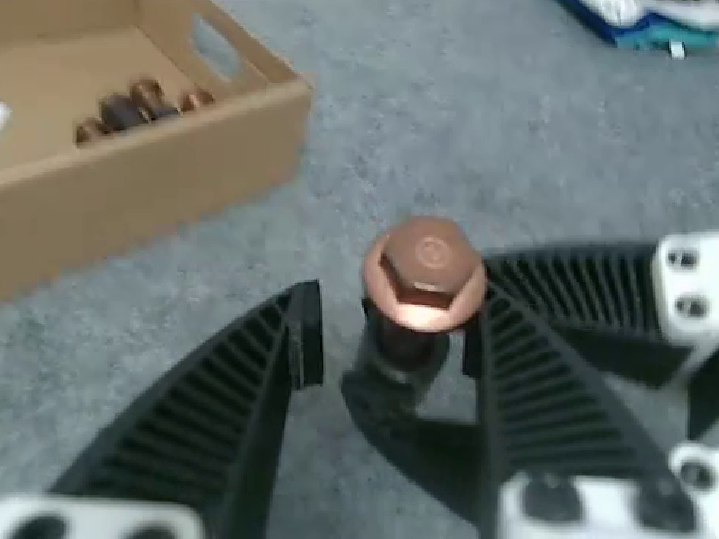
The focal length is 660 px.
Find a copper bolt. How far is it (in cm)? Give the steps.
Position in the image: (424, 269)
Endpoints: (391, 230), (459, 324)
Size in the image = √((459 − 391)² + (324 − 230)²) = 116 px
True size ≈ 2.0 cm
Depth = focal length × true size / size in the image = 660 × 2.0 / 116 = 11.4 cm
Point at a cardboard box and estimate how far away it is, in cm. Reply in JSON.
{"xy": [47, 27], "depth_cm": 42.5}
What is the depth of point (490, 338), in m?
0.110
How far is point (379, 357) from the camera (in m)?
0.134
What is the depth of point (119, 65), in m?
0.431
